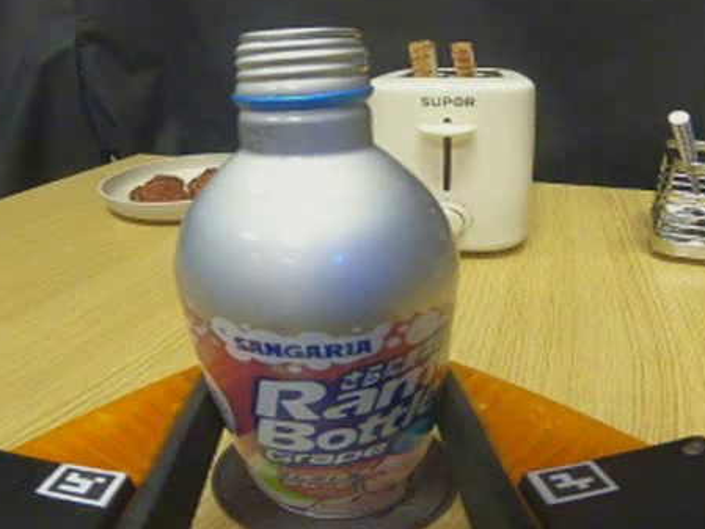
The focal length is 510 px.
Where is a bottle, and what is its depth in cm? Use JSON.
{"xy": [314, 303], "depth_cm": 9.5}
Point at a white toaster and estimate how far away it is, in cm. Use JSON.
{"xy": [467, 153], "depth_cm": 37.0}
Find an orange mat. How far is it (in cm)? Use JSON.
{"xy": [553, 429], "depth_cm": 9.7}
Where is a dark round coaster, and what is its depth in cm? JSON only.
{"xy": [333, 520], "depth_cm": 14.3}
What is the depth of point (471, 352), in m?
0.254
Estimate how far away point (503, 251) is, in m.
0.375
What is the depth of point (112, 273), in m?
0.378
